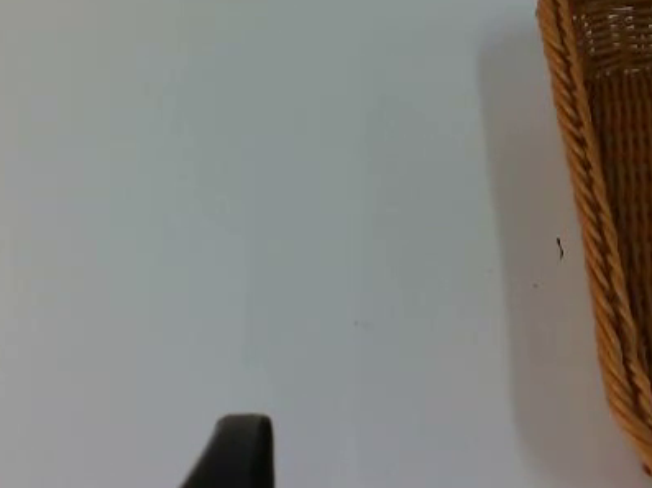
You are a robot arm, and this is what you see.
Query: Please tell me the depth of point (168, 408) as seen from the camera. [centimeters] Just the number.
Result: 44.4
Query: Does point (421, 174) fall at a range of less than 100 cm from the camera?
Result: yes
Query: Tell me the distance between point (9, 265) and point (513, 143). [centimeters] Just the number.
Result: 26.8
